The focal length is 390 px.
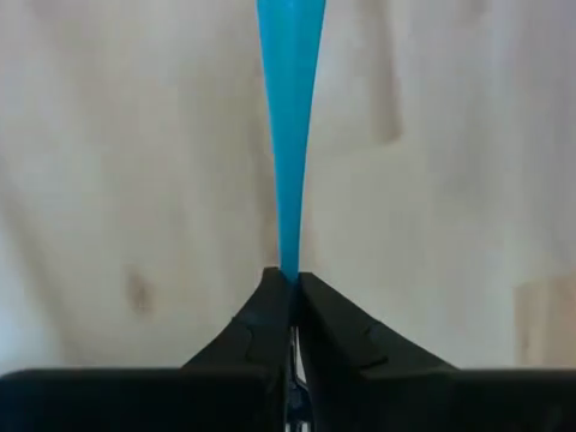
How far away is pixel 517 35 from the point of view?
0.160 m

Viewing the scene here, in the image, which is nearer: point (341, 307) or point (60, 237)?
point (341, 307)

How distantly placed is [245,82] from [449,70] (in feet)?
0.269

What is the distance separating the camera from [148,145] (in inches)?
6.09

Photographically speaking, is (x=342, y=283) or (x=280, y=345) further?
(x=342, y=283)

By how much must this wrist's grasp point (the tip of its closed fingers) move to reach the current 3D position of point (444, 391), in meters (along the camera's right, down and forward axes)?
(0.013, -0.004, -0.072)

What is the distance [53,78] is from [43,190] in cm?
4.5

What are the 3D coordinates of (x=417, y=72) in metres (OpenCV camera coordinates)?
(0.051, -0.057, 0.159)

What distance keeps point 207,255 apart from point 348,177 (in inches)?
2.76

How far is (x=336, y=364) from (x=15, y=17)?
164 millimetres

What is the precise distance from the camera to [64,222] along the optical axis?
0.159 m

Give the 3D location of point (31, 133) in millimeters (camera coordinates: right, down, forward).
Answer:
(-103, -33, 148)

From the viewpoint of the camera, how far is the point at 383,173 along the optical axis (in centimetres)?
16.9

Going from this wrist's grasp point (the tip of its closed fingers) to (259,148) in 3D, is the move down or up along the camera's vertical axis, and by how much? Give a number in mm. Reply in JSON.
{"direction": "up", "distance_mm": 48}

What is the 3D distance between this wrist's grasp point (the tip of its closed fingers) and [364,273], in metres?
0.079

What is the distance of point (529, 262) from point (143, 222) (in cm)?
17.8

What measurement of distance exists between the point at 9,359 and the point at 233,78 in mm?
166

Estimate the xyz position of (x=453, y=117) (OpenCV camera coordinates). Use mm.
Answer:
(68, -41, 166)

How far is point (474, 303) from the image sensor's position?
19.2 centimetres

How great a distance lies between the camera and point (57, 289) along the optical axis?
0.546ft

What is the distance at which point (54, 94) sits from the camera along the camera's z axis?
146 millimetres

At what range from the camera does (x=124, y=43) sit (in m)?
0.144

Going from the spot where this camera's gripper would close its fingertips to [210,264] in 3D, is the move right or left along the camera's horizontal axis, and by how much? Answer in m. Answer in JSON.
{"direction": "left", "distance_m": 0.036}

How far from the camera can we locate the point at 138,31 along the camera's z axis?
0.471 ft
